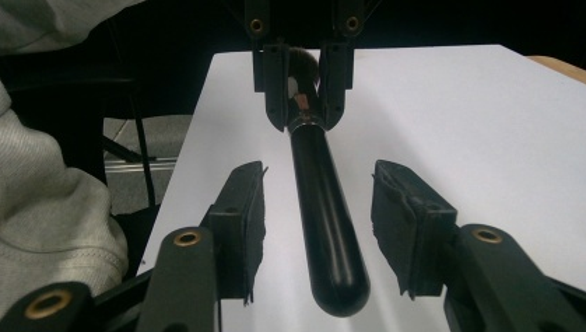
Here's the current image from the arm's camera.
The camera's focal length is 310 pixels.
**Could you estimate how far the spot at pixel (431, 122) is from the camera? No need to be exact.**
32 cm.

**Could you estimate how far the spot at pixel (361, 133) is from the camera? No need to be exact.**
30 cm.

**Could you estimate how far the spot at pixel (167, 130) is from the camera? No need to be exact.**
158 cm.

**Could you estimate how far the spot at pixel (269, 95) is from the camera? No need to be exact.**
14 cm.

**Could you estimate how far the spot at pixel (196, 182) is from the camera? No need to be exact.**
24 cm.

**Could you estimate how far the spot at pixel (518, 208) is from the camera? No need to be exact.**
22 cm.

